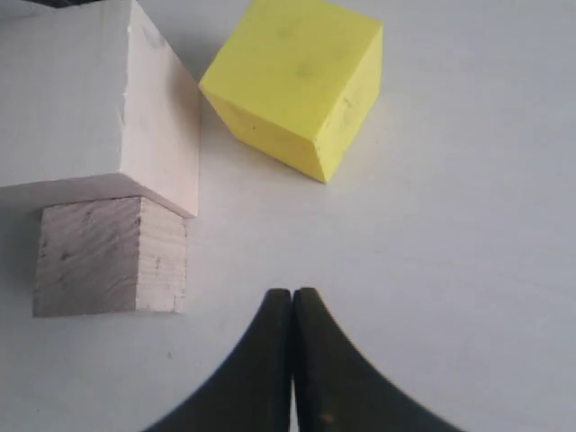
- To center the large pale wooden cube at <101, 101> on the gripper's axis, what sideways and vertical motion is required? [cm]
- Move 7.5 cm to the left and 4.7 cm up.
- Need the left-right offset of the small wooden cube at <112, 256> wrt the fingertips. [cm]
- Approximately 7.5 cm to the left.
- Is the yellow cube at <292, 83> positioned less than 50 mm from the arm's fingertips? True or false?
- false
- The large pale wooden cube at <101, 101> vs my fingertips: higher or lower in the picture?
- The large pale wooden cube at <101, 101> is higher in the picture.
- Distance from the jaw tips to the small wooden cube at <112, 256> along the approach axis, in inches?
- 2.8 in from the fingertips.
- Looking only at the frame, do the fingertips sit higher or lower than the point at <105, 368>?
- The fingertips are higher in the frame.
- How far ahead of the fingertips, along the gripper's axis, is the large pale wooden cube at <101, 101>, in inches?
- Approximately 3.3 in.
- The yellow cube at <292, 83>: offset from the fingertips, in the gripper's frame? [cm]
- Measured from the fingertips in the tool frame, the yellow cube at <292, 83> lies 0.2 cm to the right, 5.3 cm up and 9.5 cm forward.
